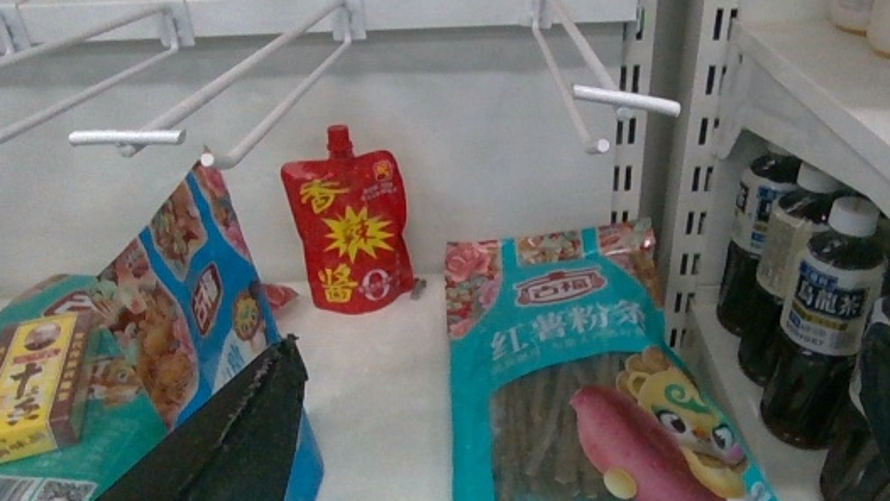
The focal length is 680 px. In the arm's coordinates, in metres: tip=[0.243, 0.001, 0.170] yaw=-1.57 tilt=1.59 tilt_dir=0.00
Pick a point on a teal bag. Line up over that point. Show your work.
Teal bag: pixel (611, 456)
Spot straight below the gripper: below the image
Gap right in the image ≈ 0.048 m
Gap up in the image ≈ 0.213 m
Image right, in the arm's axes = (cos(yaw), sin(yaw)) = (cos(-1.57), sin(-1.57)) = (0.001, -1.000)
Image up, in the arm's axes = (-sin(yaw), cos(yaw)) = (1.000, 0.001)
Move = gap right × image right + gap up × image up = 0.048 × (0.001, -1.000) + 0.213 × (1.000, 0.001) = (0.213, -0.048) m
Target = tip + move = (0.243, 0.001) + (0.213, -0.048) = (0.456, -0.047) m
Length of the move = √(0.213² + (-0.048)²) = 0.218 m
Lined up already (within 0.02 m)? 0.218 ≥ 0.02, so no
